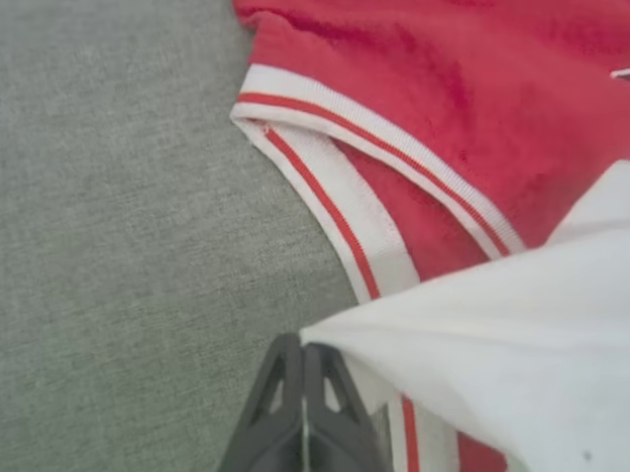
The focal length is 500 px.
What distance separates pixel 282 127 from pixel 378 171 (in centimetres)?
3.9

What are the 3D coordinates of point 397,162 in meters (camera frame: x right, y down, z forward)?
(0.029, -0.026, 0.176)

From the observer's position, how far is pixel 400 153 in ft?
0.584

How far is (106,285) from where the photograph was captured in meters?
0.163

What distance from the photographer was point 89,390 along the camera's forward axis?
151 millimetres

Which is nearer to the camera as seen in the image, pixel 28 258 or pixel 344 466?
pixel 344 466

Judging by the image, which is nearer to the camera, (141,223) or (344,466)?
(344,466)

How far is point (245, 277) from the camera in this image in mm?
166

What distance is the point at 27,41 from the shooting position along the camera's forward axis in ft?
0.655

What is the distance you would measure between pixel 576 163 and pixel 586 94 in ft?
0.094

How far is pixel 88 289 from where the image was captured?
0.162m

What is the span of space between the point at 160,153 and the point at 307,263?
0.068 metres

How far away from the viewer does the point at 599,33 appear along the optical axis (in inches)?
7.86

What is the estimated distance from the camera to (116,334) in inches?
6.20

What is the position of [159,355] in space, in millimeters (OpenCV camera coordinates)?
(-50, 38, 156)

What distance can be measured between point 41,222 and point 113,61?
71mm

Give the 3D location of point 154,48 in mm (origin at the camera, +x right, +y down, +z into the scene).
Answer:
(-64, -74, 199)

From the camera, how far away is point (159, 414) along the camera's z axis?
0.493ft

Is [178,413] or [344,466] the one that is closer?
[344,466]

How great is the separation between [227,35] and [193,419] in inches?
5.79

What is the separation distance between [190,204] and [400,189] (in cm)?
7.4
